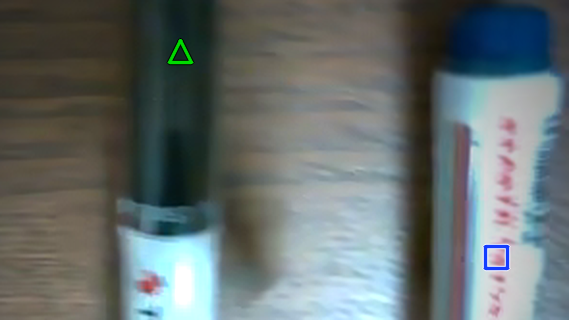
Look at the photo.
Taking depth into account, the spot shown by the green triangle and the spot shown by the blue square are 5.8 cm apart.
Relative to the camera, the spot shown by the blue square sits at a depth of 10.3 cm.
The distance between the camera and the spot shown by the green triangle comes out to 8.7 cm.
